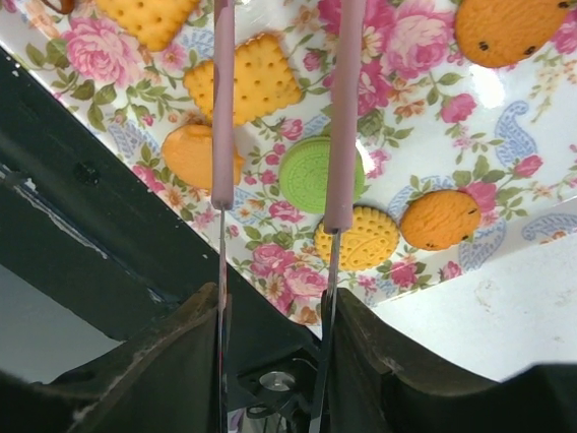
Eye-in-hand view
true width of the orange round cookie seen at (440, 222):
4.2 cm.
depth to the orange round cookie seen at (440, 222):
24.3 cm.
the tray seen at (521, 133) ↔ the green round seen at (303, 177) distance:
10.9 cm.
